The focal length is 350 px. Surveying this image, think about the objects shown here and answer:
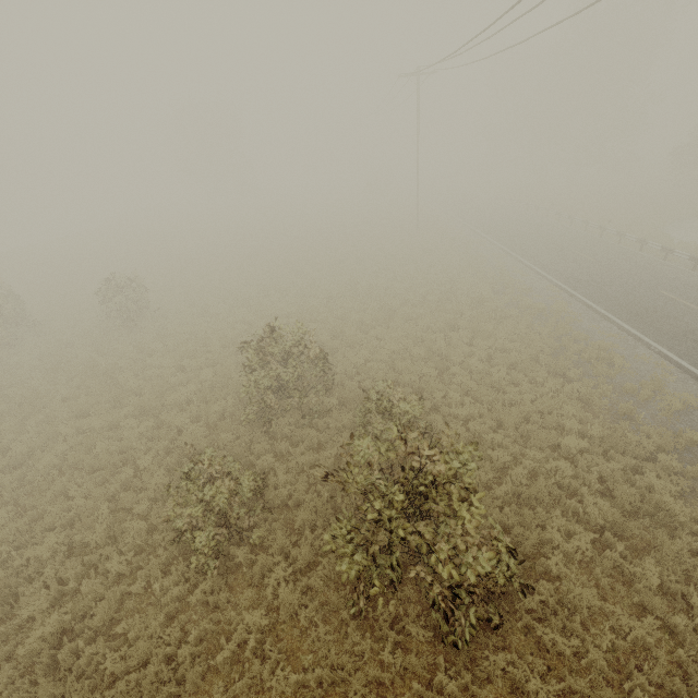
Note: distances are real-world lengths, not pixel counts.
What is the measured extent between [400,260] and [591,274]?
11533mm

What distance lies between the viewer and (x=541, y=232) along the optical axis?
28.0m

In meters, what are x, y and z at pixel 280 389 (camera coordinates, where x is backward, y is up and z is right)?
(-11.70, -1.37, -2.29)

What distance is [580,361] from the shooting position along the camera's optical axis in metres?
13.2

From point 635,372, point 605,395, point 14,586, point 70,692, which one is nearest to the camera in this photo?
point 70,692

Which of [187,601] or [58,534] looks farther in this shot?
[58,534]

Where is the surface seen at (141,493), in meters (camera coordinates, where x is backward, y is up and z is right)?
(-9.83, -4.07, -5.85)

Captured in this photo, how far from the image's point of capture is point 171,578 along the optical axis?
7.43 meters

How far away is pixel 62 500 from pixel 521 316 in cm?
1857

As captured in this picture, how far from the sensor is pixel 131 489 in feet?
31.9

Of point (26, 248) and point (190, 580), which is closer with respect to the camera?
point (190, 580)

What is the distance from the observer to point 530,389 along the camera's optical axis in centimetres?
1204

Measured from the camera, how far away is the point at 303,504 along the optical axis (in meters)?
9.02

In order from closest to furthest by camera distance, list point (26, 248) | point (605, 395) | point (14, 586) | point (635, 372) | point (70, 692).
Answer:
point (70, 692), point (14, 586), point (605, 395), point (635, 372), point (26, 248)

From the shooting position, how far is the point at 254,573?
7.54m

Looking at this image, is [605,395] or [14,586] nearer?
[14,586]

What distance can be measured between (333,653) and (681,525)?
7.98 m

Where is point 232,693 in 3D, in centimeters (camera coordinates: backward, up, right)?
(-599, -591, -199)

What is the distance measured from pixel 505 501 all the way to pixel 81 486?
11821mm
